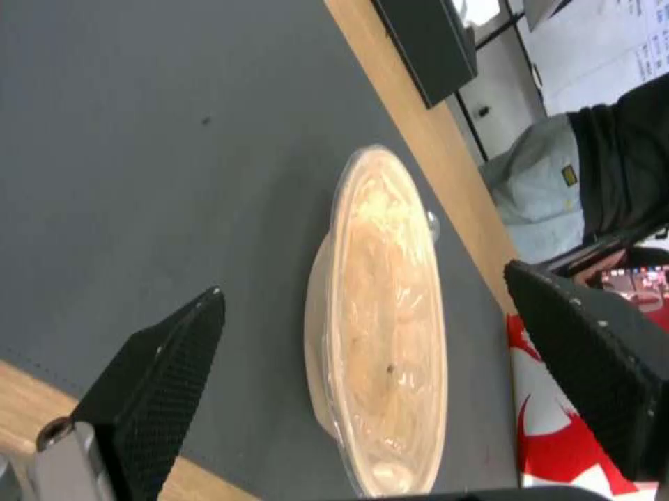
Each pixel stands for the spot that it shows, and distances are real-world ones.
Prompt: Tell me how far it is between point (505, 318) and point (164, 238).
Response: My estimate is 65.3 cm.

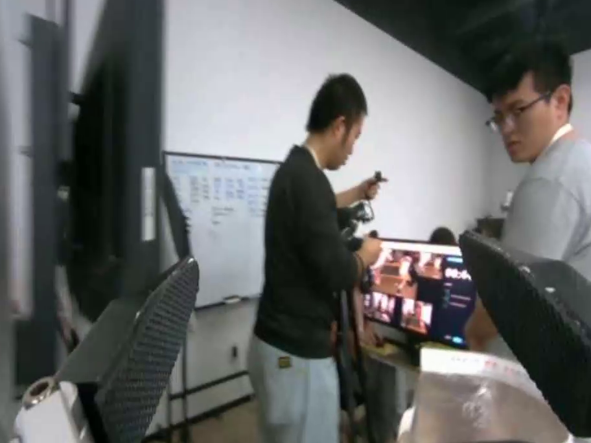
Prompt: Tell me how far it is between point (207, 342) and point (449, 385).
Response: My estimate is 237.2 cm.

